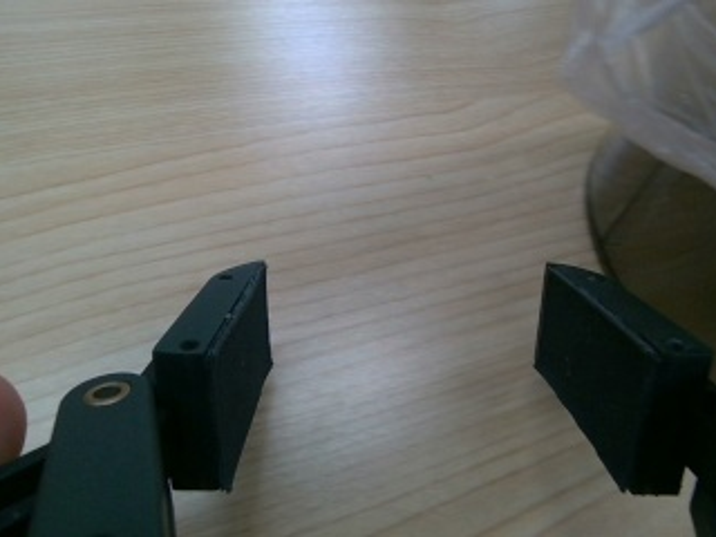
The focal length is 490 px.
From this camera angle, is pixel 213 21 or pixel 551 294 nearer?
pixel 551 294

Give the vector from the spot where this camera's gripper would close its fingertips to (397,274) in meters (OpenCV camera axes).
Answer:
(-0.001, -0.005, 0.017)

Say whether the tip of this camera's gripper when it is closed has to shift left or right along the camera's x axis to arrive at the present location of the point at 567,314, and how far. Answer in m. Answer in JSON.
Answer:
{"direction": "right", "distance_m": 0.026}

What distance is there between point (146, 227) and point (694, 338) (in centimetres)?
12.4

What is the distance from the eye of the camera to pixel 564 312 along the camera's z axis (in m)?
0.09

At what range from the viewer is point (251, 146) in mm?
151

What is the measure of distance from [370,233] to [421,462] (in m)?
0.06

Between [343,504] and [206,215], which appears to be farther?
[206,215]

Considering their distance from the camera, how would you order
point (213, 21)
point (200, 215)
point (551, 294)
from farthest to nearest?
point (213, 21)
point (200, 215)
point (551, 294)

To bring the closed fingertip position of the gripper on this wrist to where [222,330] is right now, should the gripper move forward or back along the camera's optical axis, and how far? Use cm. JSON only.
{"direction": "back", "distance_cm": 4.1}

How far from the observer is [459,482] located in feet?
0.34

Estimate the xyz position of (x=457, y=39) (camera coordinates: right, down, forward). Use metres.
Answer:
(0.040, -0.091, 0.191)

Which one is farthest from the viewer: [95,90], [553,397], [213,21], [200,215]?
[213,21]

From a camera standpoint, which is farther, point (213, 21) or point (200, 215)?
point (213, 21)

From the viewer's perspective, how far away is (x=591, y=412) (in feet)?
0.26

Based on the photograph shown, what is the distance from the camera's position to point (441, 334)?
12.1cm

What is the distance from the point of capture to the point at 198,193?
0.14 metres

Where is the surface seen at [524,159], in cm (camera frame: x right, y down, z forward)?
(5.5, -3.6, 15.8)

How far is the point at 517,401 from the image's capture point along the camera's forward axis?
0.373 ft

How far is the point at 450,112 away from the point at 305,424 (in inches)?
4.55

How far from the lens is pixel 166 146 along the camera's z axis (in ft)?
0.48

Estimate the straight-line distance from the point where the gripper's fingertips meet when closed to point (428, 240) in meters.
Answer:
0.03

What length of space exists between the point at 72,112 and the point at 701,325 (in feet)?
0.60

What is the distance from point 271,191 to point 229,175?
0.55 inches

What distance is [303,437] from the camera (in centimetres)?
10.5

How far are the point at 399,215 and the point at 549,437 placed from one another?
0.228 ft

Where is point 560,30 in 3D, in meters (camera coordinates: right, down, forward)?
(0.085, -0.100, 0.202)
